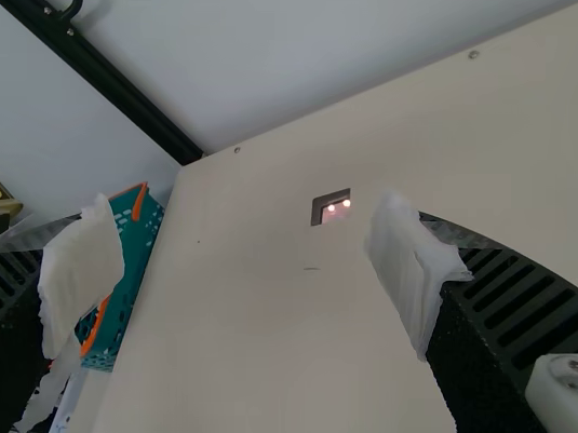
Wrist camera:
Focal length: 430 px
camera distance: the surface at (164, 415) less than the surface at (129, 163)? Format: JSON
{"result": true}
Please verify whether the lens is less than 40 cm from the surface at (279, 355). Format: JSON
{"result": false}
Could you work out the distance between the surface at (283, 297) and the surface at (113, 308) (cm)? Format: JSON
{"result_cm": 33.7}
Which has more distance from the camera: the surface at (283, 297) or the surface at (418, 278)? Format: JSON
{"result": "surface at (283, 297)"}
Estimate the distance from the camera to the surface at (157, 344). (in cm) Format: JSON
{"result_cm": 66.3}
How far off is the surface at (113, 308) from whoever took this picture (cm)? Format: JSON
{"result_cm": 72.2}
